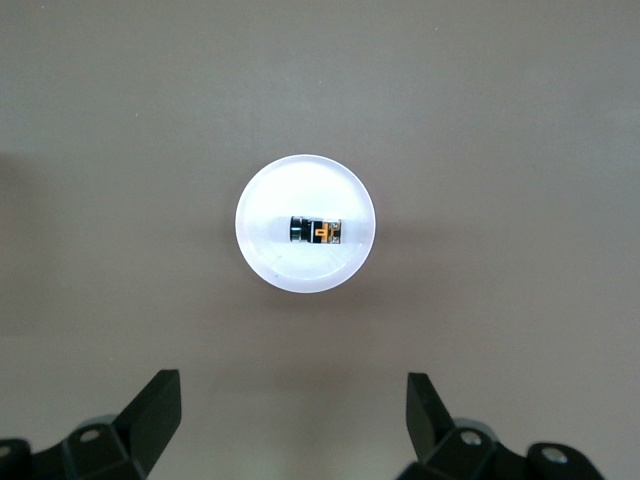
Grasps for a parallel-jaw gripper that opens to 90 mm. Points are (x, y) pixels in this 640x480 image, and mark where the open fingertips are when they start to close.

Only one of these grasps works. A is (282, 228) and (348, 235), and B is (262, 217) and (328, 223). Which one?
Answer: A

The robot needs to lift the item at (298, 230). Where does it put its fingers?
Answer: [[313, 247], [316, 210]]

